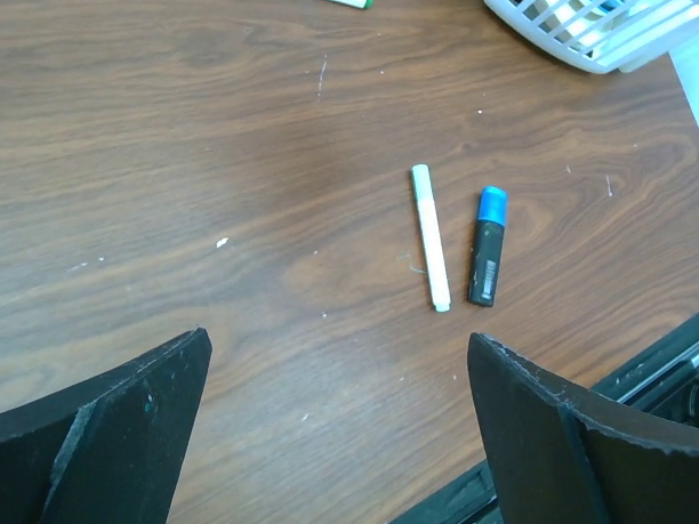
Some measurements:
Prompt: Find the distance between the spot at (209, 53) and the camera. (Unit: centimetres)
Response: 33.1

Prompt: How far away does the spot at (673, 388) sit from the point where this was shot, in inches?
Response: 18.0

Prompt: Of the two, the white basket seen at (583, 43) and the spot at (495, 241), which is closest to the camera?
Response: spot at (495, 241)

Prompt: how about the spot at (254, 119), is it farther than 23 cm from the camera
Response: yes

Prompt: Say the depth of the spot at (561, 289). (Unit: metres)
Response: 0.424

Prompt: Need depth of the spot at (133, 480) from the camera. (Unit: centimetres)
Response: 9.8

